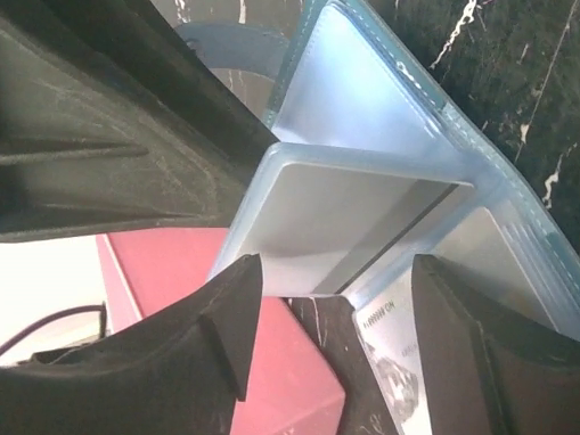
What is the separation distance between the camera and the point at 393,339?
0.17 m

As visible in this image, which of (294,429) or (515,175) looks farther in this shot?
(294,429)

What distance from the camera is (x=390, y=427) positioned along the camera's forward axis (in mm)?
213

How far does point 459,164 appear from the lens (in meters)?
0.12

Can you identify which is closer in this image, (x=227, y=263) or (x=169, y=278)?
(x=227, y=263)

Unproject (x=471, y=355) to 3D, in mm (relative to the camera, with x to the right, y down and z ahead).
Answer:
(30, 23, 79)

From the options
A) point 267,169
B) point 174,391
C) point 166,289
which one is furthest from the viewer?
point 166,289

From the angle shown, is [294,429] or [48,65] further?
[294,429]

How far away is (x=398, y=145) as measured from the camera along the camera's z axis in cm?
13.9

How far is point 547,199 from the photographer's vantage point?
0.12 metres

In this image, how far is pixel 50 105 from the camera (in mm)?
132

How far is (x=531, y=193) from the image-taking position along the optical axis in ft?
0.39

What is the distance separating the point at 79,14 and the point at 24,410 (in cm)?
13.0

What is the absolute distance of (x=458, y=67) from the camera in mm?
130

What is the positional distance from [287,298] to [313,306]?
2.9 centimetres

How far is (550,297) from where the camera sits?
11.7 centimetres

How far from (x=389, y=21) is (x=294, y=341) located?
0.16 meters

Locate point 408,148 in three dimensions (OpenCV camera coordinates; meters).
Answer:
(0.033, -0.019, 0.136)

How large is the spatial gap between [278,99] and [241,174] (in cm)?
6.2

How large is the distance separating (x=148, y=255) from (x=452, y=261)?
0.640 ft

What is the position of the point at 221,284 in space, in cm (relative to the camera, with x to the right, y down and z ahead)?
(-1.6, 1.6, 11.9)

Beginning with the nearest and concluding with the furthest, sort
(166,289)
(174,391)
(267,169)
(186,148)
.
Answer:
(174,391)
(267,169)
(186,148)
(166,289)

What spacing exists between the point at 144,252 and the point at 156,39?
16.4 cm
